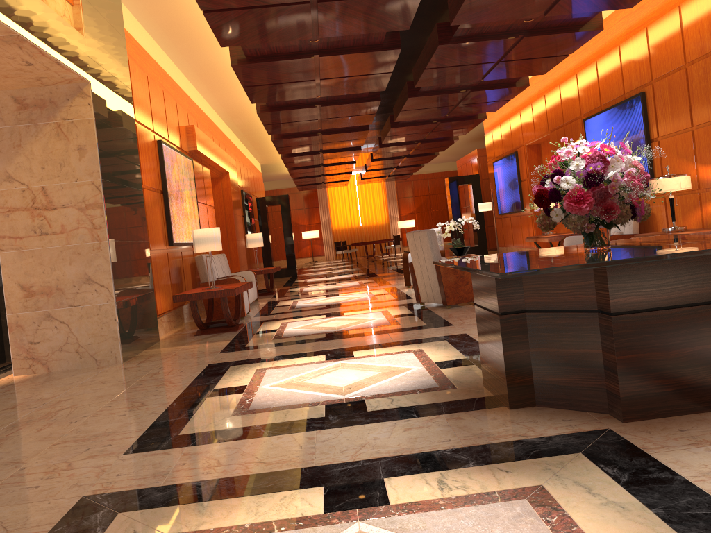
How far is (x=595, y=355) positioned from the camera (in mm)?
2922

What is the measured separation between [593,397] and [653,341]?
1.31ft

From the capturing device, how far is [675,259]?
2772mm

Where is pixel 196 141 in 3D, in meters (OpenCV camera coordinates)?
(-2.69, -1.71, 10.43)

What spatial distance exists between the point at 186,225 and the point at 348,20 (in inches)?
169

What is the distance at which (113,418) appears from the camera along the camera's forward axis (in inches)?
152

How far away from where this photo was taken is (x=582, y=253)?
3238 millimetres

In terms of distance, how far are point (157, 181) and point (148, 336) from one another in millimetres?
2296

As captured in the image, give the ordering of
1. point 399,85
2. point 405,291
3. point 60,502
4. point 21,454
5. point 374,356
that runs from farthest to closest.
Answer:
point 399,85 > point 405,291 > point 374,356 > point 21,454 > point 60,502

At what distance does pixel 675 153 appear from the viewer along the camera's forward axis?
824cm

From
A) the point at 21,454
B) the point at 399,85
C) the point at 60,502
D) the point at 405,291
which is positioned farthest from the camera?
the point at 399,85

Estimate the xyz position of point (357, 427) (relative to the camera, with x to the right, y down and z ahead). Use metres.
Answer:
(0.01, 0.94, 3.12)

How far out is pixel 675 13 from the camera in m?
7.88

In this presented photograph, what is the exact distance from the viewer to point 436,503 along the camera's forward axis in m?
2.16

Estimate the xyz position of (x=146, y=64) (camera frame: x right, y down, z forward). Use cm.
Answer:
(-285, -243, 839)

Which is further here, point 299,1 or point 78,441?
point 299,1

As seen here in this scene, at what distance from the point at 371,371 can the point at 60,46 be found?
3.81 meters

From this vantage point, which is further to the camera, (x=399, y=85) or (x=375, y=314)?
(x=399, y=85)

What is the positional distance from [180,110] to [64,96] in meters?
4.29

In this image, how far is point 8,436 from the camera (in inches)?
146

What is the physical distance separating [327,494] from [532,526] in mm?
785

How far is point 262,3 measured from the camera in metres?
5.86

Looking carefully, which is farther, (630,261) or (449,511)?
(630,261)
